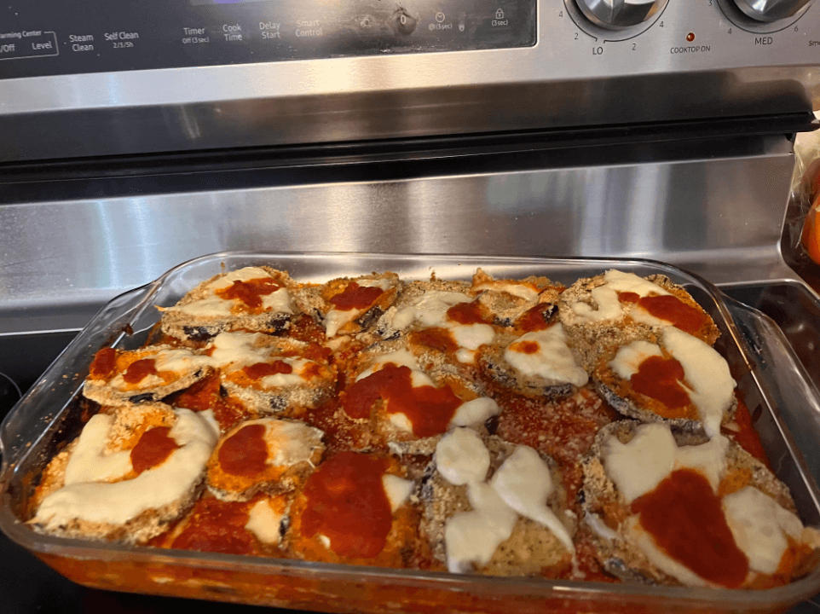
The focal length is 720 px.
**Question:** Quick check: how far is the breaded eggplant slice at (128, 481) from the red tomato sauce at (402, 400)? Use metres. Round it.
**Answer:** 0.12 m.

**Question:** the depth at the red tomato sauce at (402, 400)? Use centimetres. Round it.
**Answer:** 32 cm.

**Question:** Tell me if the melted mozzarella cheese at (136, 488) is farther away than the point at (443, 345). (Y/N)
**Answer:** N.

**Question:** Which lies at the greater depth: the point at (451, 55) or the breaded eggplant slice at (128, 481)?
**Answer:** The point at (451, 55).

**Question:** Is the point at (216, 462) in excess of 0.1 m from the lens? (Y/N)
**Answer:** Y.

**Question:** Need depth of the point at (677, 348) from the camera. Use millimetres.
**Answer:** 337 mm.

